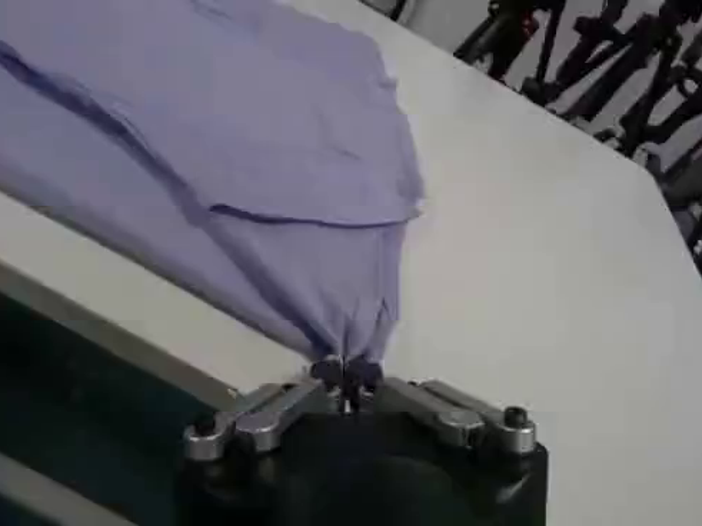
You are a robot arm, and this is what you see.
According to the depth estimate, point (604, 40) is 1020 mm from the camera.
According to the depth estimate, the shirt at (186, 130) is 296 mm from the camera.
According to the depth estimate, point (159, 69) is 329 mm from the camera.
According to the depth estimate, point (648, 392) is 337 mm from the camera.
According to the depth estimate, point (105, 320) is 200 mm from the camera.
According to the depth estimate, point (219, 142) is 303 mm from the camera.
